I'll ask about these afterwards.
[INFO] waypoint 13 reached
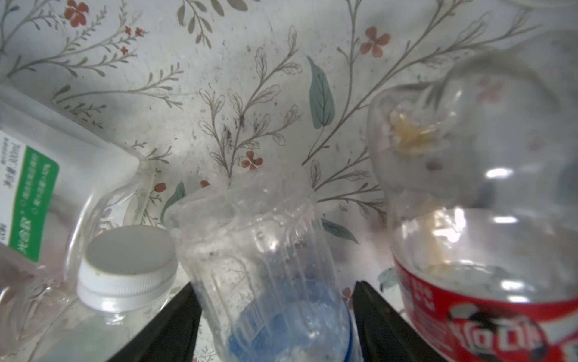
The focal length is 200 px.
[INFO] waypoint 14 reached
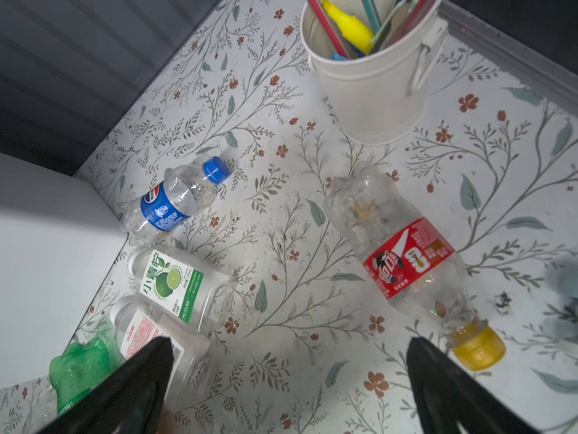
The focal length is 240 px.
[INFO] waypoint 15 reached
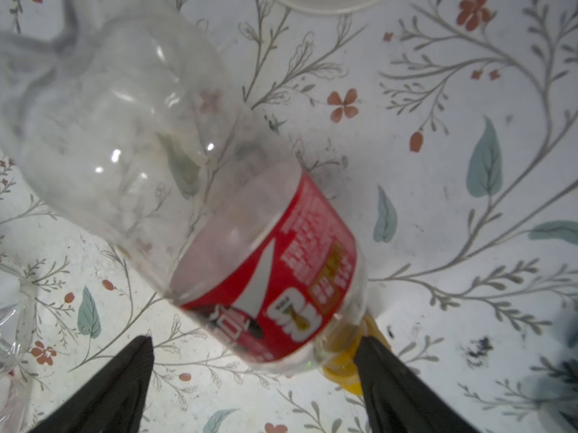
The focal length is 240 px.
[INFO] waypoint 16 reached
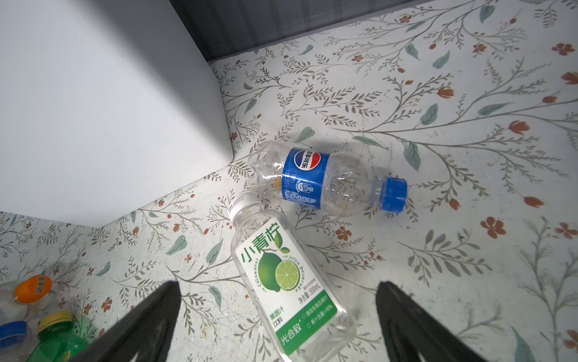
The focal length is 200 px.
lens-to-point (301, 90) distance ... 31.9 centimeters
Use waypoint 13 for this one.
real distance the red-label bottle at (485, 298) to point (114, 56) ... 19.7 centimeters
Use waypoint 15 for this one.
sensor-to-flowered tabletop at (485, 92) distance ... 11.3 centimeters
